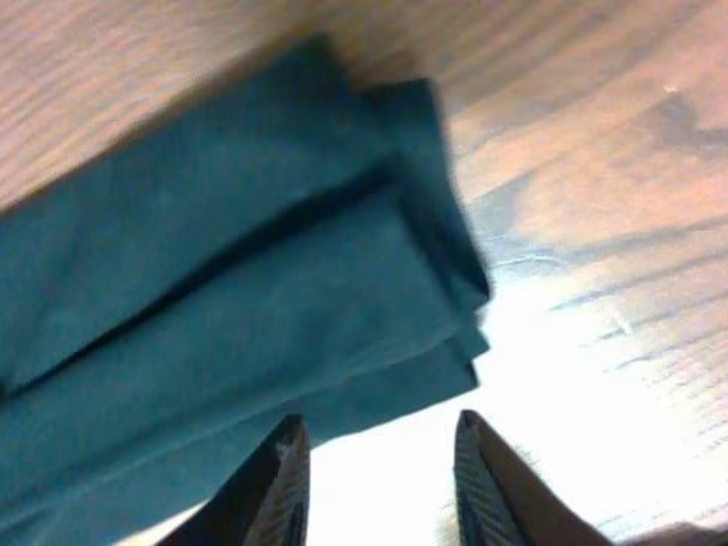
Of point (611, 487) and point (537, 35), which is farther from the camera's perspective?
point (611, 487)

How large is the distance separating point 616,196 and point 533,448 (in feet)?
0.373

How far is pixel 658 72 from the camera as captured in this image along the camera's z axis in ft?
0.530

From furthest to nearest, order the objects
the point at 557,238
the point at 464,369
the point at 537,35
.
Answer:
the point at 464,369
the point at 557,238
the point at 537,35

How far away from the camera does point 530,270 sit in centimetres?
18.8

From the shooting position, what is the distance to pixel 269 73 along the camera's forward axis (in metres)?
0.168

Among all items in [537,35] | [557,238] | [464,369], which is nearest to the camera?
[537,35]

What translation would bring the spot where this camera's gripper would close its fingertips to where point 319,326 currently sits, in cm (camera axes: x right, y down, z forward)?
(-2.0, -1.3, 10.0)

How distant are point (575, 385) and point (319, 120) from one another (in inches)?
5.84

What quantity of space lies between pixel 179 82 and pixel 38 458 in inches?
6.91

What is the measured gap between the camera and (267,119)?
17.3 centimetres

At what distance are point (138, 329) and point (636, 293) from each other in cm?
19.9

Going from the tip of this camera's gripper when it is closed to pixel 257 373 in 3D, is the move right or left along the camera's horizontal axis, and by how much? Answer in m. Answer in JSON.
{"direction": "left", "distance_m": 0.047}

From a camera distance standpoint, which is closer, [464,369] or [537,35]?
[537,35]

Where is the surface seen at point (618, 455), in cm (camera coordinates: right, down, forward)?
(11.3, 8.1, 21.4)

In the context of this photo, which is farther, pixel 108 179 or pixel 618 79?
pixel 108 179

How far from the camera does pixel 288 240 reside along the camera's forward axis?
186 millimetres

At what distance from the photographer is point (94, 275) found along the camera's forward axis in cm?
19.6

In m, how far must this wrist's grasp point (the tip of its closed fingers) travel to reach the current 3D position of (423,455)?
0.135

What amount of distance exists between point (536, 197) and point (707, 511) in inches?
6.88

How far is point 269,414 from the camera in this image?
0.711 feet

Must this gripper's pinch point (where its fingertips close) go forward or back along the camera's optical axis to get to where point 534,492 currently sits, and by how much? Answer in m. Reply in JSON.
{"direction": "back", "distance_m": 0.032}

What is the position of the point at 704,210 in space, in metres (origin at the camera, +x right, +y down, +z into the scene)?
(0.126, -0.023, 0.176)

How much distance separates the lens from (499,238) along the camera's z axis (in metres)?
0.184

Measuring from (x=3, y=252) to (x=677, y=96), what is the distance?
0.839 feet

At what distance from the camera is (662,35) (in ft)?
0.518

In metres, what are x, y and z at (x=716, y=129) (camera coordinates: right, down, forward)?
(0.124, -0.050, 0.167)
